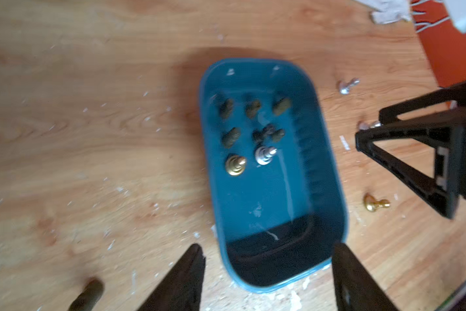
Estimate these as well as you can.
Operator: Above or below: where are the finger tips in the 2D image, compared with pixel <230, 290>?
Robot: above
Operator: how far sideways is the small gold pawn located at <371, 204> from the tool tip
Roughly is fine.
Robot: 18cm to the right
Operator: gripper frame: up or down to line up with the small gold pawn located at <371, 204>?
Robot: down
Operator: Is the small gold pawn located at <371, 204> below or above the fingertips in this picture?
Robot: above
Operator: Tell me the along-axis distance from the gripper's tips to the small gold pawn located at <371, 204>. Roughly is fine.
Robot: 21cm
